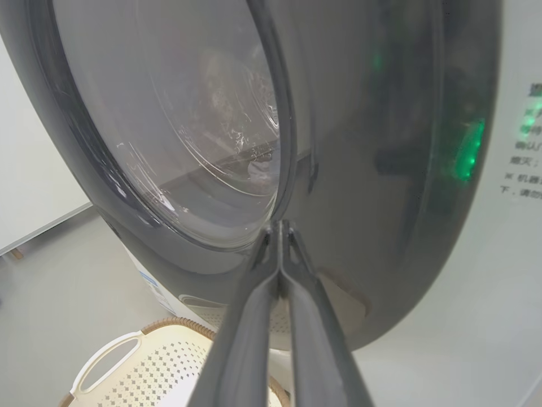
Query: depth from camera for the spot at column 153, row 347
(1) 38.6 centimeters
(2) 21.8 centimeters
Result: (1)
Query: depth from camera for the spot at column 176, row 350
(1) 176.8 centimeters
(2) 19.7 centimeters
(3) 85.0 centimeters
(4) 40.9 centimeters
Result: (4)
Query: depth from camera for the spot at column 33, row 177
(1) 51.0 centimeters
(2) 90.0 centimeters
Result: (2)
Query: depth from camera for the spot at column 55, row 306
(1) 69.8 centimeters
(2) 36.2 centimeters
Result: (1)
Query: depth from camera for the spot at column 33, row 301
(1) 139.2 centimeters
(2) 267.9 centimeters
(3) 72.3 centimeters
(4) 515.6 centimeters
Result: (3)
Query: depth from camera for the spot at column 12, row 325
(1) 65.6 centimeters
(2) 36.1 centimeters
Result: (1)
